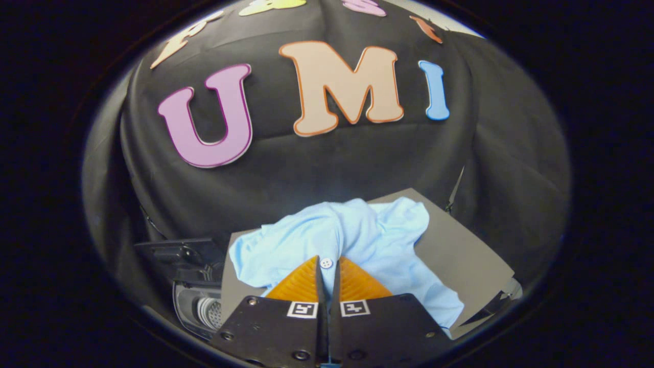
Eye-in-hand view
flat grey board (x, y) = (x=460, y=245)
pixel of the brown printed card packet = no brown printed card packet visible
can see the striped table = nope
